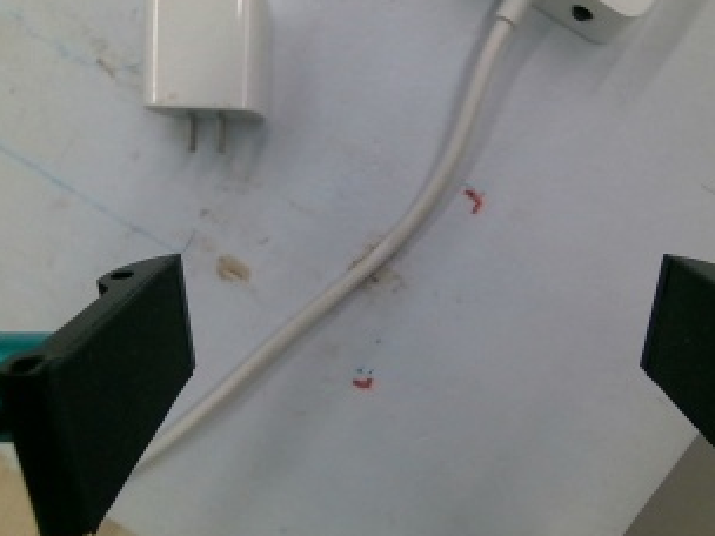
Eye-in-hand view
What distance separates the point at (530, 516) from the camera?
a: 12.6 cm
b: 6.7 cm
c: 23.9 cm
d: 45.1 cm
c
Report the depth value at the point at (403, 210).
a: 48.0 cm
b: 22.6 cm
c: 32.9 cm
b
Are the camera and the point at (229, 421) separated by more than 30 cm?
a: No
b: Yes
a
What's the distance between the point at (229, 421) and the point at (403, 210)?
a: 128.8 cm
b: 59.8 cm
c: 27.7 cm
d: 12.9 cm
d
the point at (358, 306) further than 40 cm from cam
a: No
b: Yes
a
How far from the camera would you say the point at (55, 182) is?
a: 23.5 cm
b: 11.7 cm
a
How much distance lies between the point at (530, 516) and the point at (358, 306), point to point?
a: 3.0 cm
b: 13.0 cm
c: 6.2 cm
b
What is the direct line distance between the point at (175, 506) and the point at (165, 170)?
a: 16.2 cm
b: 6.7 cm
c: 10.4 cm
a
